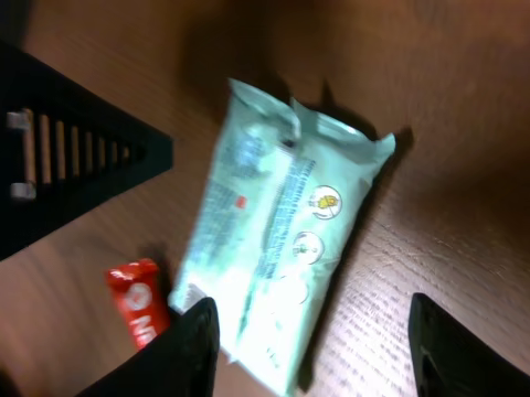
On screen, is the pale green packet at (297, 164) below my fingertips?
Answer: No.
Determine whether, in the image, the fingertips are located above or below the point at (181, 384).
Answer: The fingertips appear above the point at (181, 384) in the image.
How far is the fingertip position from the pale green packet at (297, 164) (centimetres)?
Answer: I'd put it at 6.9 centimetres.
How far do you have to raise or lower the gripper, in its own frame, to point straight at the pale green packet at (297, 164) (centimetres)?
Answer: You'd move 2.3 centimetres up.
